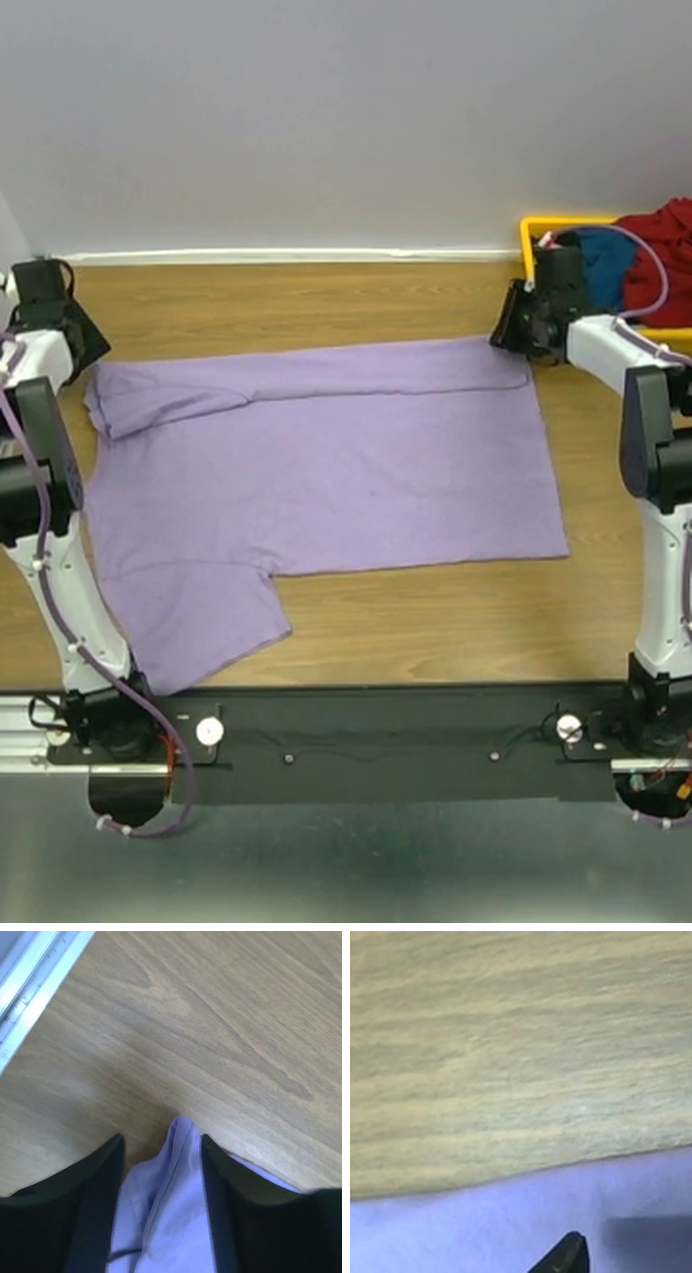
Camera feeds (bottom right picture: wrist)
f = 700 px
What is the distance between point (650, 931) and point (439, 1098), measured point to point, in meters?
0.067 m
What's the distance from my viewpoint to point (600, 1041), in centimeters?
It's about 16.0 cm away.
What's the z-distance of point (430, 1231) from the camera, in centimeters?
18.5 cm from the camera.
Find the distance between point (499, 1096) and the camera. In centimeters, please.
Looks like 17.4 cm.
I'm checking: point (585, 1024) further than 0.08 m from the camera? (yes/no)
yes
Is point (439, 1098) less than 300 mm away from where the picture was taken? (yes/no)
yes
